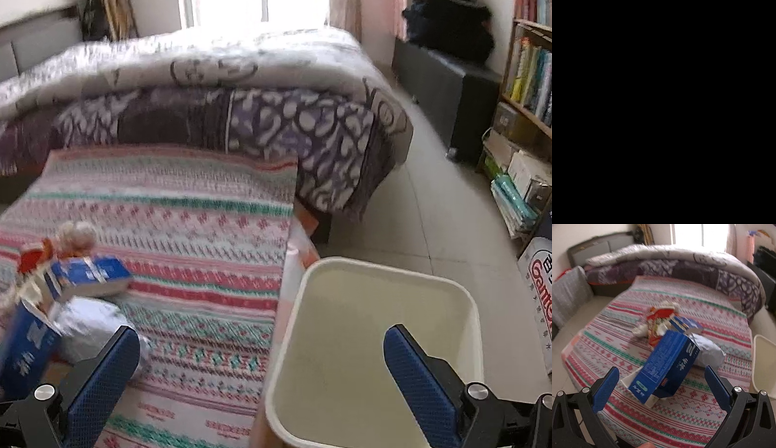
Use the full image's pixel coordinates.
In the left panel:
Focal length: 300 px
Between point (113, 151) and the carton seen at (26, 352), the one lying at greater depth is point (113, 151).
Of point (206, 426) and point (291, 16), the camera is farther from point (291, 16).
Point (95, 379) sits 6.9 cm from the camera.
